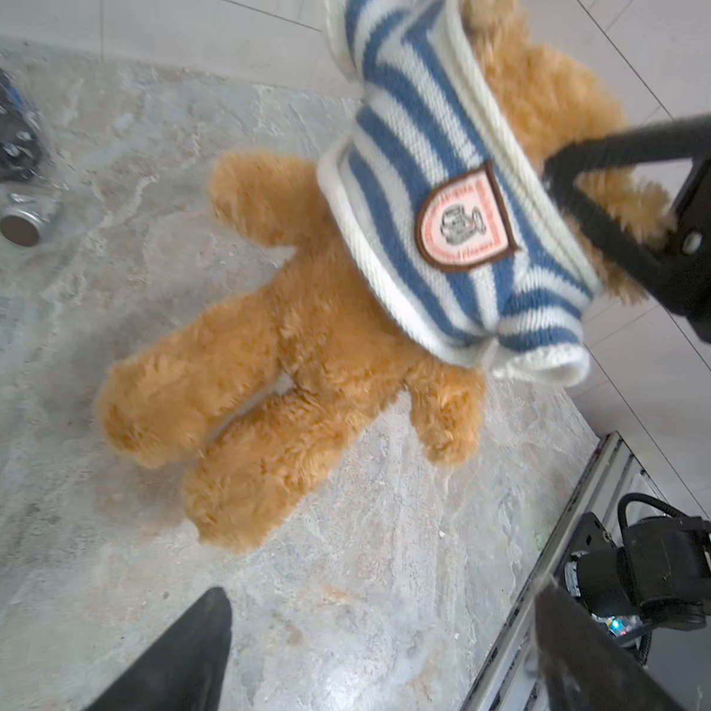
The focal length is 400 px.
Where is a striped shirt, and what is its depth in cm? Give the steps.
Location: (470, 258)
Opposite edges: (347, 244), (524, 155)
Size in pixels = sqrt((524 - 347)**2 + (244 - 155)**2) = 198 px
Physical size ~ 7.4 cm
Depth = focal length * physical size / size in pixels = 400 * 7.4 / 198 = 14.9 cm
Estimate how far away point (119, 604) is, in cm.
24.7
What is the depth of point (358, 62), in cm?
16.8
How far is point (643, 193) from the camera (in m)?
0.157
